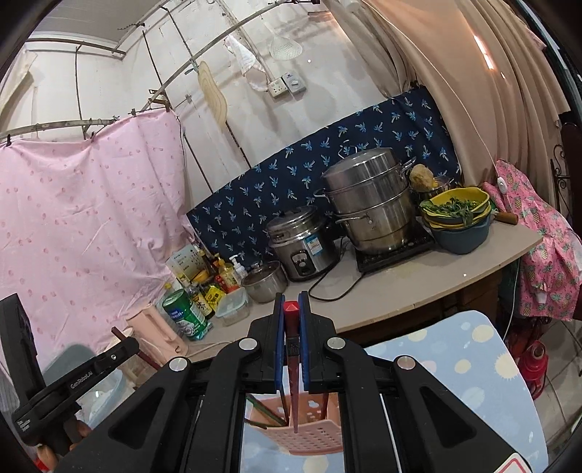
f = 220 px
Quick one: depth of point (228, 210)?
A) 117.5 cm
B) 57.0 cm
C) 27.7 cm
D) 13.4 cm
A) 117.5 cm
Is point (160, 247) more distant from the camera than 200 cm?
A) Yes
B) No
B) No
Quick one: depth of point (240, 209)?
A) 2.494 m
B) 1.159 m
B) 1.159 m
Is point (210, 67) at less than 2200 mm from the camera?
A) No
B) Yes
B) Yes
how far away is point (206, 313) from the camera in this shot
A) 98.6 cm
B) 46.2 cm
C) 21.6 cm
A) 98.6 cm
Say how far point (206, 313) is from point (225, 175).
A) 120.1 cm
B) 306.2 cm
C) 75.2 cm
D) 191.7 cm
C) 75.2 cm
